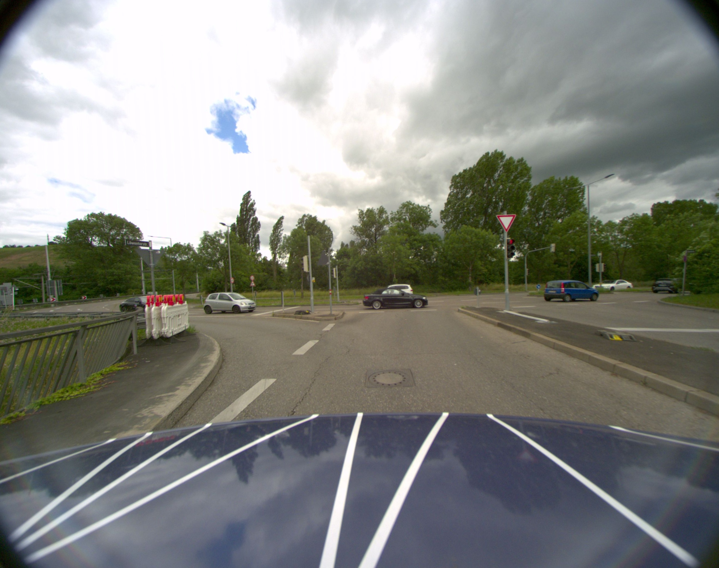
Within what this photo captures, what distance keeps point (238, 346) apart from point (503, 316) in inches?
378

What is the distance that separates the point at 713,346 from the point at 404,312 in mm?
9584

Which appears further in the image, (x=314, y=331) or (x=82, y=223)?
(x=82, y=223)

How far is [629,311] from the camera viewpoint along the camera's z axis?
39.0ft

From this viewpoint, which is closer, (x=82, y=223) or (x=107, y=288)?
(x=82, y=223)

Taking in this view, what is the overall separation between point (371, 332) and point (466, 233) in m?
32.8

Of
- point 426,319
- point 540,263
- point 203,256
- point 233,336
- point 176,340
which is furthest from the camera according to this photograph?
point 540,263

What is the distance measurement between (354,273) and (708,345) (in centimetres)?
3982

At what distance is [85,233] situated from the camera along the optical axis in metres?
67.4

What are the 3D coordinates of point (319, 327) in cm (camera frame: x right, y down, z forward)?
(-174, 170, 1066)

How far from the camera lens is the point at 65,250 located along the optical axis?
218 feet

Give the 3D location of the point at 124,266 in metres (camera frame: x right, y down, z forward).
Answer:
(-68.51, -5.82, 73.29)

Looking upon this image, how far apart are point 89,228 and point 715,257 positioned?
108635 mm

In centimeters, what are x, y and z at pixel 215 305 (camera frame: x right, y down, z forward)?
(-1009, 131, 1758)

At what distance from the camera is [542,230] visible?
174 ft

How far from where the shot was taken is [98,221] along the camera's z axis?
69.5 metres

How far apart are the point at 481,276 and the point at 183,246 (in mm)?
52644

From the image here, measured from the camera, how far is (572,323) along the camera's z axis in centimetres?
811

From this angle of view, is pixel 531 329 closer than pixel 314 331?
Yes

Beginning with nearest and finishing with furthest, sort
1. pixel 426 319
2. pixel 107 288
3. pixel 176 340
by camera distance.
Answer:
pixel 176 340
pixel 426 319
pixel 107 288

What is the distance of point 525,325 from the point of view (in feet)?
25.7

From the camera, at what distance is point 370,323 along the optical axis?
33.1 feet

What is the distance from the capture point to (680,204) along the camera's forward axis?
6559 cm
